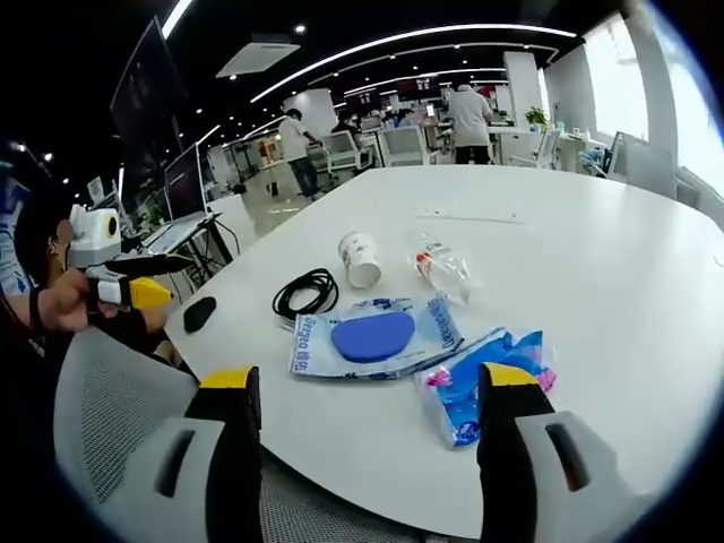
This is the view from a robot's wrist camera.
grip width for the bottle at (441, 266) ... 2.2 inches
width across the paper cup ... 2.2 inches
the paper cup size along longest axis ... 3.7 inches
